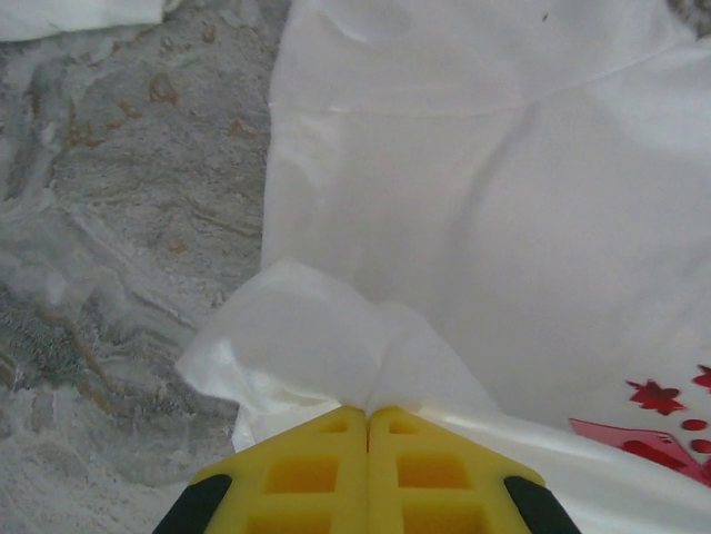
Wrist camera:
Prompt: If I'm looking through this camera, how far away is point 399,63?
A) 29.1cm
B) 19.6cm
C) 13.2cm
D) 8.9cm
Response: B

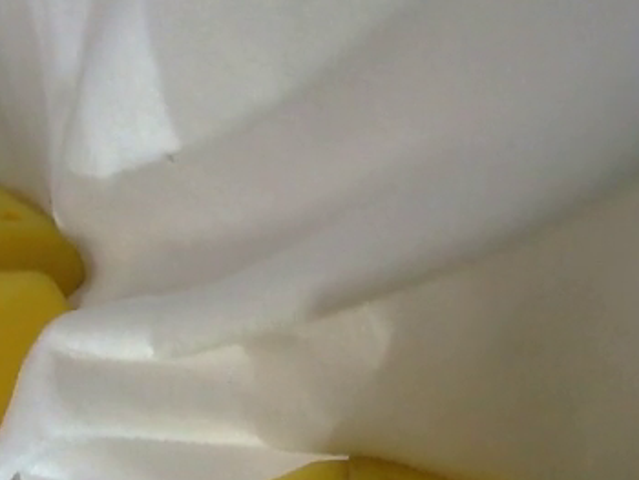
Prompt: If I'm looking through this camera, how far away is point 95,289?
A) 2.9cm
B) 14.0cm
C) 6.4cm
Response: B

